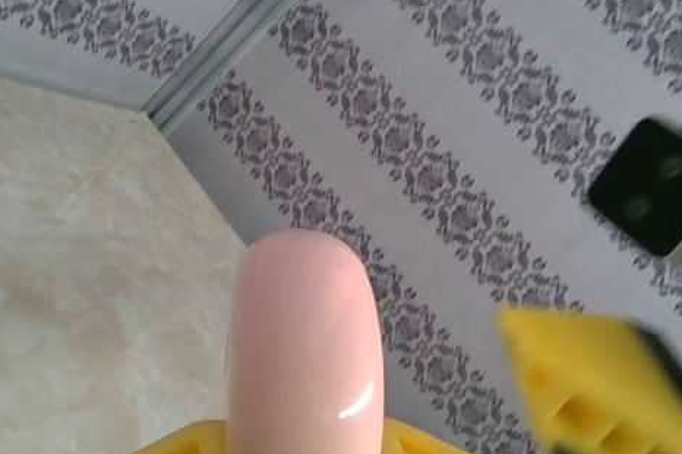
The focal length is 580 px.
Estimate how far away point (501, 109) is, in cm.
62.9
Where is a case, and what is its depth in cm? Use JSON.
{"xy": [305, 358], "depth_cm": 7.1}
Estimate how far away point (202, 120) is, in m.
0.759
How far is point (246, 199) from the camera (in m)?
0.744
